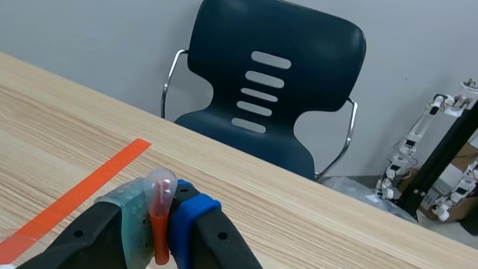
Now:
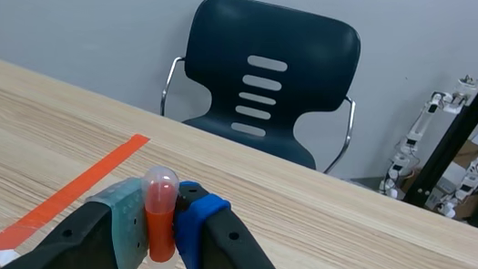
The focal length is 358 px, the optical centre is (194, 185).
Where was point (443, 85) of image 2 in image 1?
[446, 87]
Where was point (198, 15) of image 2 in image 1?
[203, 7]
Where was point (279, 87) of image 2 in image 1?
[281, 84]
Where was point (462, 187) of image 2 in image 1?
[457, 190]
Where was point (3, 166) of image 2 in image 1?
[2, 171]
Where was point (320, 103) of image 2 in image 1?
[323, 103]
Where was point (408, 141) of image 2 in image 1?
[407, 142]
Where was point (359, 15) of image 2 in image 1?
[366, 14]
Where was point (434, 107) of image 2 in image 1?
[436, 109]
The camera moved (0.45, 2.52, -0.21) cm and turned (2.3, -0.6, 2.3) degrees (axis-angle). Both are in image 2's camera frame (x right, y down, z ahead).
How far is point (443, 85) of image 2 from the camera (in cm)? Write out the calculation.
Match in image 1: (446, 87)
Lens distortion: too large to triangulate
Depth by eye ≈ 137.1 cm
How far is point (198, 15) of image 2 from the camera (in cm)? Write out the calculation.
Match in image 1: (203, 7)
Lens distortion: small
Without the rotation = (203, 7) rotated by (-2.3, 0.6, -2.3) degrees = (200, 24)
Parallax in y = 24 - 15 = 9 px, too small to triangulate
Depth by eye ≈ 91.0 cm
